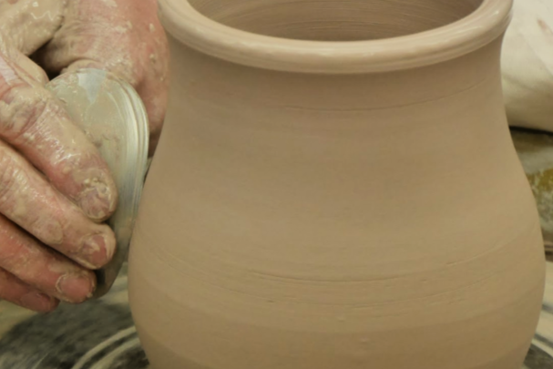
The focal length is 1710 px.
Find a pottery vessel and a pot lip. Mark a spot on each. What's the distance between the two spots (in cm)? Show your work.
Pottery vessel: at (337, 205), depth ≈ 62.6 cm
Pot lip: at (336, 51), depth ≈ 60.2 cm
Difference across the image ≈ 5.4 cm
Depth difference = 62.6 - 60.2 = 2.4 cm
Total distance = √(difference across the image² + depth difference²) = √(5.4² + 2.4²) = 5.9 cm
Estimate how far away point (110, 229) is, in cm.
72.9
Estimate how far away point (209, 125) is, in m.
0.644
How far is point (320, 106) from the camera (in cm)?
61.7
